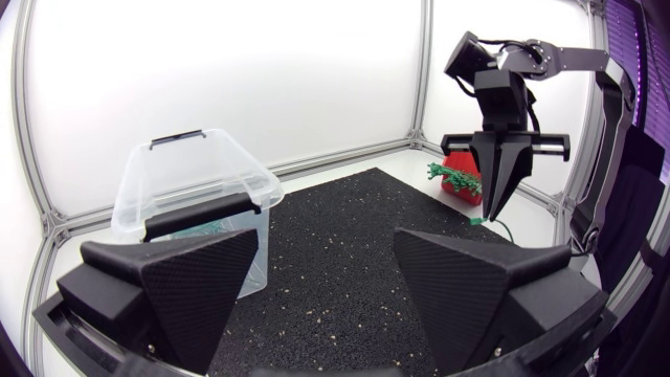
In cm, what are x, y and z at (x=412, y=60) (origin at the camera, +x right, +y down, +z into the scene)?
(35.9, -45.5, 85.2)

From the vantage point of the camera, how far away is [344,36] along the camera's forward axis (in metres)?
0.63

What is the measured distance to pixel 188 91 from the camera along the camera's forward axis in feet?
1.49

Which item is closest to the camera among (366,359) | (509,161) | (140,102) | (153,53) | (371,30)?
(509,161)

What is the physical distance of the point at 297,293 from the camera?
0.31 metres

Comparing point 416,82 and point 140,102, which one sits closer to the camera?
point 140,102

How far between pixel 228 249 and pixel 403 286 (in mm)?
336

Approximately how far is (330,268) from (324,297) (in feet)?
0.20

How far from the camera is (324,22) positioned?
579 millimetres

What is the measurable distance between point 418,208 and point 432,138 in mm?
534

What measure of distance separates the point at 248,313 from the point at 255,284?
0.05 m

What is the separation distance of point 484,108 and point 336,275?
0.31 m

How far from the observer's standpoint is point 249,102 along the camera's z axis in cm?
55.7

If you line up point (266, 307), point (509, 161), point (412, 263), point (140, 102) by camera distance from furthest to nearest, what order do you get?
1. point (140, 102)
2. point (266, 307)
3. point (509, 161)
4. point (412, 263)

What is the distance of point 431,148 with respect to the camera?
93.5 cm

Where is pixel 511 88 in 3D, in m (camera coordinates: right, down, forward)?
(0.172, -0.076, 0.160)

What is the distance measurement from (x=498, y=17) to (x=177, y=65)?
1.02 meters

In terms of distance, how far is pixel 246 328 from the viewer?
0.25 meters

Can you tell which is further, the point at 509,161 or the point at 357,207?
the point at 357,207

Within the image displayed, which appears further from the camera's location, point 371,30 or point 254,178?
point 371,30

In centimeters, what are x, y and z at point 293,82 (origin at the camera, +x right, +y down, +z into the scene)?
(-8.6, -24.0, 60.6)

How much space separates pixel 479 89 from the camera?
186 millimetres

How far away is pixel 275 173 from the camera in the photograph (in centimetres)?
63.1
